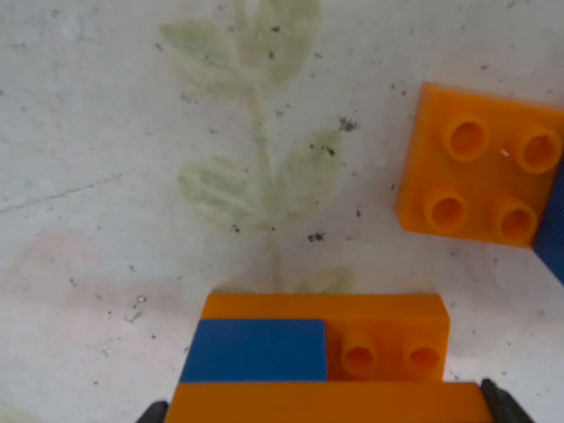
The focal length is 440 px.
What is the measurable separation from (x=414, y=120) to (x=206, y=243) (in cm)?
6.0

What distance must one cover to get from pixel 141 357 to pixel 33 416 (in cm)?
4.0

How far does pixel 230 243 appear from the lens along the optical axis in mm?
117

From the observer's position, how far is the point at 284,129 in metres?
0.104

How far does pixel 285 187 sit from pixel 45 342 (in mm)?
80

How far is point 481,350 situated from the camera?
0.126m

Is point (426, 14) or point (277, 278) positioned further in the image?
point (277, 278)

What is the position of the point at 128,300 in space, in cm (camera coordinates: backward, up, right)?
(-12.6, -2.2, -4.0)

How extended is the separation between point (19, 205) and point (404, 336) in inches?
3.97

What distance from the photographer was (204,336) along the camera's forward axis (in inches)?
4.34

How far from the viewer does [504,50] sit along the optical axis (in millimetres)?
93

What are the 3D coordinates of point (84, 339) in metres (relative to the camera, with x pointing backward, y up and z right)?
(-0.131, -0.032, -0.054)

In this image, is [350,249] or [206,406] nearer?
[206,406]

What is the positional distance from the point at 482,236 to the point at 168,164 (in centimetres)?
7.6

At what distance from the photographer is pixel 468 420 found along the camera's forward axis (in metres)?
0.084

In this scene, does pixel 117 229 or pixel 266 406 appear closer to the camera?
pixel 266 406

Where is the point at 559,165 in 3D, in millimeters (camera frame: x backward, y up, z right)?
(-92, 10, 62)

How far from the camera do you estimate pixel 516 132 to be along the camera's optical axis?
89 mm

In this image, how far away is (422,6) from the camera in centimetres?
9.1

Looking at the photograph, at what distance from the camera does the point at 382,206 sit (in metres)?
0.110

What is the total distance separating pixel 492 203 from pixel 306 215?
45 millimetres
